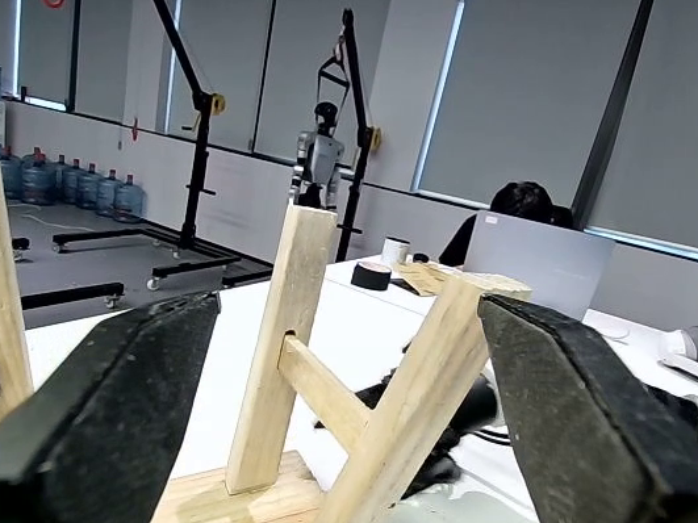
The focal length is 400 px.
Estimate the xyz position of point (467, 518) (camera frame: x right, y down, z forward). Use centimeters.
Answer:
(10.3, 22.3, 33.9)

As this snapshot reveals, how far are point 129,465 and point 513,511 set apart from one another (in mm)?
399

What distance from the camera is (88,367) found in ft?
0.201

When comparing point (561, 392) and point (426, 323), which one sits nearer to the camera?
point (561, 392)

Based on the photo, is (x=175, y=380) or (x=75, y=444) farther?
(x=175, y=380)

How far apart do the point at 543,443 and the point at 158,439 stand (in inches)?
2.67

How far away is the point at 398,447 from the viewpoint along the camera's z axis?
0.171m

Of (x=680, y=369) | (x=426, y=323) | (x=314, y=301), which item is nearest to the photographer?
(x=426, y=323)

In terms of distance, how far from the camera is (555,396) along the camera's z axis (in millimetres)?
65

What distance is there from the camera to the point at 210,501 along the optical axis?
282 millimetres

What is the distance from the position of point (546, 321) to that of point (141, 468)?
7.5cm

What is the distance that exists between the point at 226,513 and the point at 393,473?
164 mm

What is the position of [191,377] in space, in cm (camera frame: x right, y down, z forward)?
(-3.4, 2.5, 8.6)

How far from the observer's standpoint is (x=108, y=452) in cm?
6.0

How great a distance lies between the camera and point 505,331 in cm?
8.4

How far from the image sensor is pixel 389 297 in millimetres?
867

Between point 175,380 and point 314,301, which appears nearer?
point 175,380

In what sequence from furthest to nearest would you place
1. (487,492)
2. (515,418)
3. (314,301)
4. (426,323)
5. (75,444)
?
(487,492), (314,301), (426,323), (515,418), (75,444)

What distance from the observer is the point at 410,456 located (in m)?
0.175

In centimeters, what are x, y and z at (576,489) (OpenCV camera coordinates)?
(3.4, 3.5, 5.9)

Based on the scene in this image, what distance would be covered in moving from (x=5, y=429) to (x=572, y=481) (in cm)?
8.0

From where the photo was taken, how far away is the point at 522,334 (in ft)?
0.252
